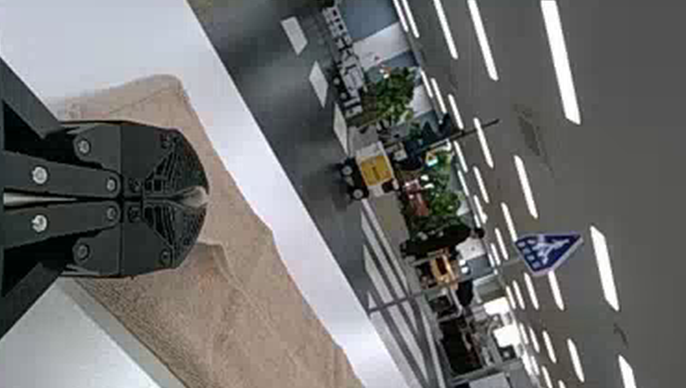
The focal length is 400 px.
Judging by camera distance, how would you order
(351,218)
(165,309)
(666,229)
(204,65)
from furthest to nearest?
1. (351,218)
2. (666,229)
3. (204,65)
4. (165,309)

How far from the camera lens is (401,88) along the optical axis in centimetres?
947.6

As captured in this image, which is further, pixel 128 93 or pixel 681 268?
pixel 681 268

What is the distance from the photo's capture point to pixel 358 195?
587.7 cm

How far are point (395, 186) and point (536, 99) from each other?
2.119 meters

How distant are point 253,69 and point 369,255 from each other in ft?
9.437

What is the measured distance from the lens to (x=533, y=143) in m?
5.714

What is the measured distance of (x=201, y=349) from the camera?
0.908 ft

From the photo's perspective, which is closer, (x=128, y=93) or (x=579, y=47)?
(x=128, y=93)

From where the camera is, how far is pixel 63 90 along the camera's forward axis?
0.288 m

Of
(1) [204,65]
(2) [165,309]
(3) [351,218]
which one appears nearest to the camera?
(2) [165,309]

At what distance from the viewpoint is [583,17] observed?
3245mm

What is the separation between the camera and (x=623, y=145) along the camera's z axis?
11.236 ft

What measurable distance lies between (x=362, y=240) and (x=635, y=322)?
3304mm

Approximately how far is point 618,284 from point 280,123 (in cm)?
423.3

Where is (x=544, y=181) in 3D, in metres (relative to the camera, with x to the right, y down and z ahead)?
(2.959, -0.191, 5.916)

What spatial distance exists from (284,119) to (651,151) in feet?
10.522

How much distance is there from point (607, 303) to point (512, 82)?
3.149m

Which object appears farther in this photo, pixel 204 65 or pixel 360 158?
pixel 360 158

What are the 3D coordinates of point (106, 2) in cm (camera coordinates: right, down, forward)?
(-22.3, -18.0, 37.5)

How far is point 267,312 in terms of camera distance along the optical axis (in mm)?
394

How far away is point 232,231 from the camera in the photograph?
1.312 ft

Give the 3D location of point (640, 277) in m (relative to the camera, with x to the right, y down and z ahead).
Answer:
(3.014, 0.847, 4.047)
